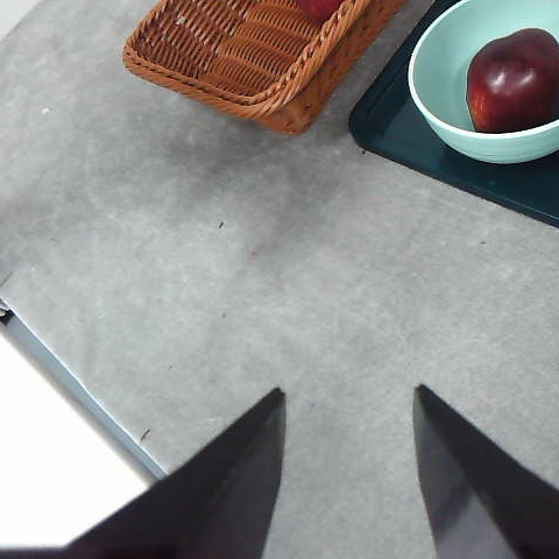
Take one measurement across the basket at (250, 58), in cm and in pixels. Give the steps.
Real span ≈ 18.4 cm
Edges: (126, 66), (349, 66)
Span in pixels = 349 − 126 = 223 px
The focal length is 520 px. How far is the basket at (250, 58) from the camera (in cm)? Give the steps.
Distance = focal length × real span / span in pixels = 520 × 18.4 / 223 = 42.9 cm
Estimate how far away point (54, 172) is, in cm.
50.2
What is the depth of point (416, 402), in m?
0.114
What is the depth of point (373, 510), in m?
0.277
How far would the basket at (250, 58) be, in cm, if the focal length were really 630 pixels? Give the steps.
Distance = focal length × real span / span in pixels = 630 × 18.4 / 223 = 52.0 cm
